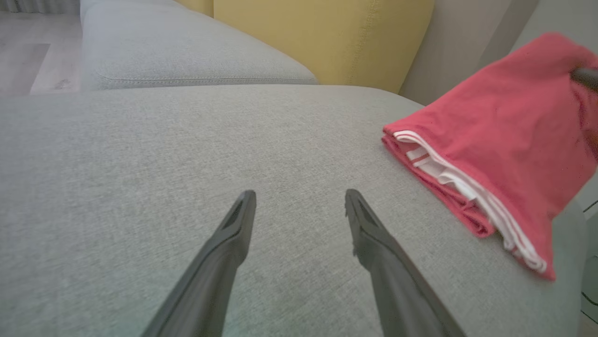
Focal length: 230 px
(1) Pixel [71, 251] is less than 50 millimeters from camera, true?
Solution: No.
(2) Pixel [553, 122]: how much farther than pixel [97, 315] (millimetres)? Roughly is fine.
Solution: 105 millimeters.
(3) Distance, pixel [324, 16] to pixel [352, 282] (millimetres)? Roughly is fine.
Solution: 754 millimeters.
(4) Estimate the distance between the camera and pixel [418, 99]. In millimetres, please. Roughly is fine.
Solution: 800 millimeters.
(5) Is it pixel [324, 16] or pixel [352, 282] that's farther from the camera?
Solution: Pixel [324, 16].
(6) How much distance separates the camera from pixel [118, 191] (millimetres)? Roughly is fine.
Solution: 137 millimeters.
